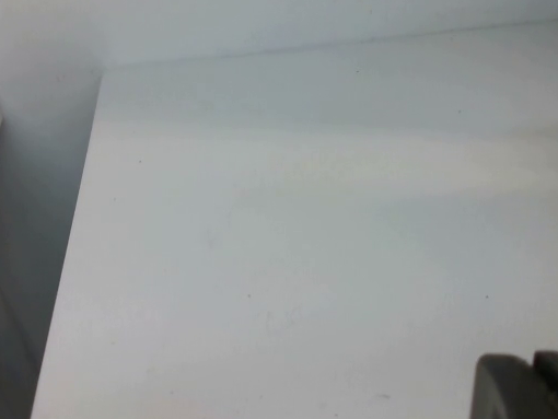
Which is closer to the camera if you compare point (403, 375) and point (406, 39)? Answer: Point (403, 375).
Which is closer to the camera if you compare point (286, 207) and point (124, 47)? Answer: Point (286, 207).
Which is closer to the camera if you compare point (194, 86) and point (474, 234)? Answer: Point (474, 234).
